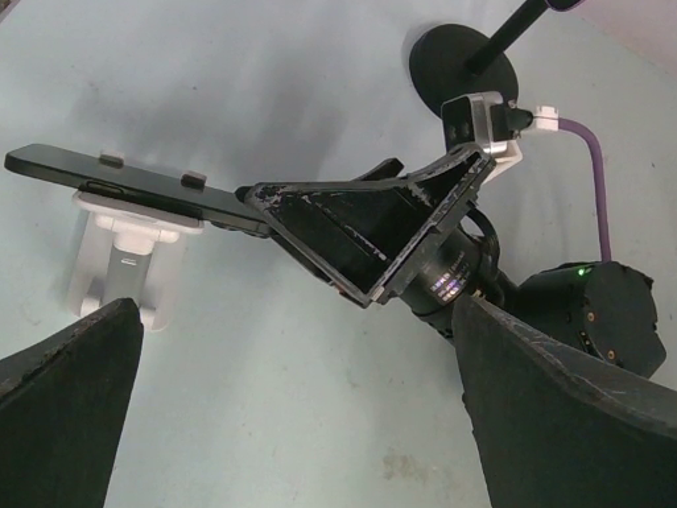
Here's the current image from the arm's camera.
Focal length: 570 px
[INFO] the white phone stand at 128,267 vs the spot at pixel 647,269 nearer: the white phone stand at 128,267
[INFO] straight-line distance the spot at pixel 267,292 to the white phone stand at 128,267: 12.0 cm
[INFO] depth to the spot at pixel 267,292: 40.9 cm
